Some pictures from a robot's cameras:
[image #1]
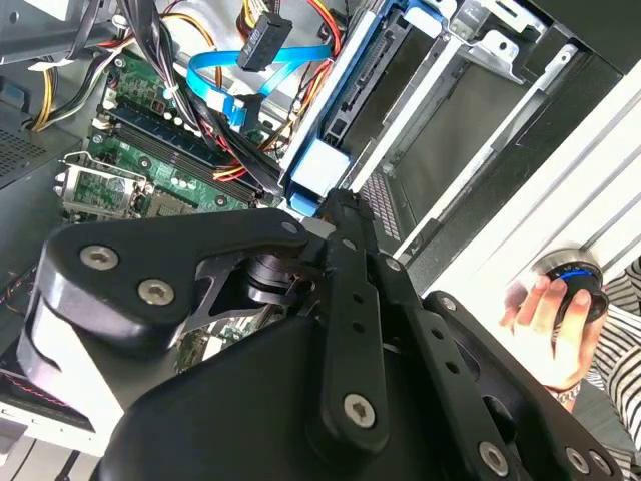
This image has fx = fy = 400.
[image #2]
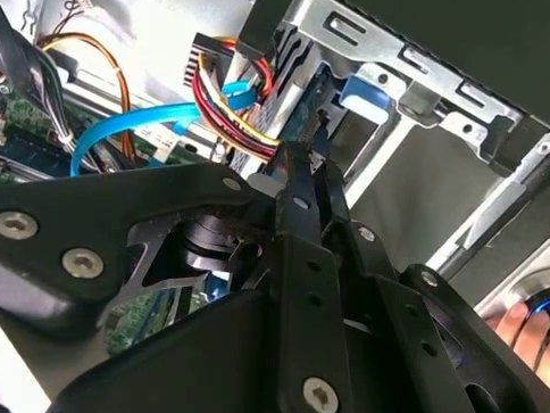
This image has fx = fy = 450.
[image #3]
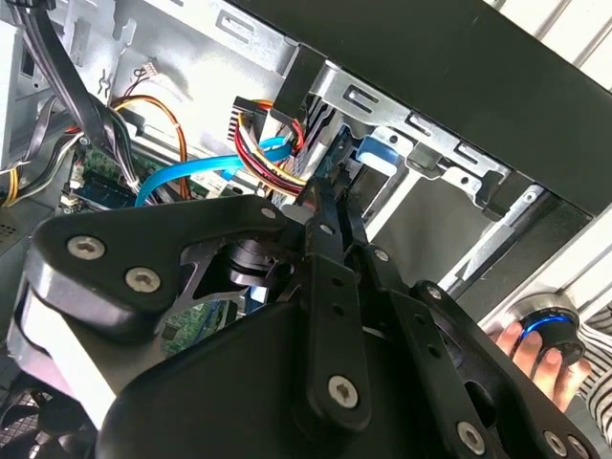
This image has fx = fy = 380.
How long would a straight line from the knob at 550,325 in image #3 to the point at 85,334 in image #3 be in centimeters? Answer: 42.9 cm
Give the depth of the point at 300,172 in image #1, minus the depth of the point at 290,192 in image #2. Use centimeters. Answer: 8.6 cm
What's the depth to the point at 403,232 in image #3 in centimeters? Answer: 27.8 cm
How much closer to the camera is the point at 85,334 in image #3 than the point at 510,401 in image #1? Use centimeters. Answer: 3.1 cm
